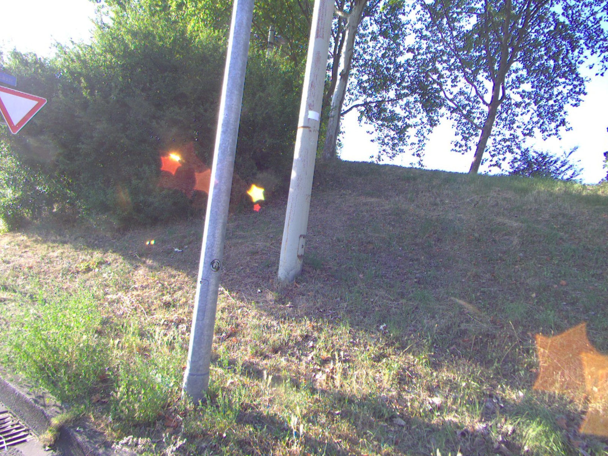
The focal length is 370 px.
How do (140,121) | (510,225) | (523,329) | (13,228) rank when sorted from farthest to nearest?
(13,228) > (140,121) > (510,225) > (523,329)

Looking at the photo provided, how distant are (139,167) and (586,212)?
34.3 ft

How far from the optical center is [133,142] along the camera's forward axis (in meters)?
9.01

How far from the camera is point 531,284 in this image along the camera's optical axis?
543 cm

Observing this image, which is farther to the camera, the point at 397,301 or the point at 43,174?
the point at 43,174

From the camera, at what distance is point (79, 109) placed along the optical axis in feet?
27.7

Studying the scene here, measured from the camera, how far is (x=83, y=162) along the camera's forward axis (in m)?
8.73

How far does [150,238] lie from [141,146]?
7.78 feet

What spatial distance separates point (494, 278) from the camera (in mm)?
5704

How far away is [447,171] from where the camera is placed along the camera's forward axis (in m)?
12.2

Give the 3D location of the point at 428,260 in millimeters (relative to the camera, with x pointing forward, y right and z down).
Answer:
(6477, 2182, 545)

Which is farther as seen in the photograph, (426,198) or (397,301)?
(426,198)

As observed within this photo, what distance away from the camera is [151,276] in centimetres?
619

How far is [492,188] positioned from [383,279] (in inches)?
240

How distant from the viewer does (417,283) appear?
5.65m

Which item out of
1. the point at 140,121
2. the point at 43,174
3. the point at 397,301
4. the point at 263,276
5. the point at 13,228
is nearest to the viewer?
the point at 397,301

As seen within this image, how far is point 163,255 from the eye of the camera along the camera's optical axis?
705cm

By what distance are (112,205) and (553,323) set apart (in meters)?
8.29

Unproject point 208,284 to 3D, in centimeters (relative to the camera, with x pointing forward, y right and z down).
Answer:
(582, -147, 85)

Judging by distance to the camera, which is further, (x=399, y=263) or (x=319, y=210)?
(x=319, y=210)

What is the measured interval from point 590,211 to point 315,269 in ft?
22.1

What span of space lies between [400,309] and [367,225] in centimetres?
350

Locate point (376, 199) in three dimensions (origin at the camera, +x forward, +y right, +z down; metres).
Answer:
(10.20, 1.98, -0.75)
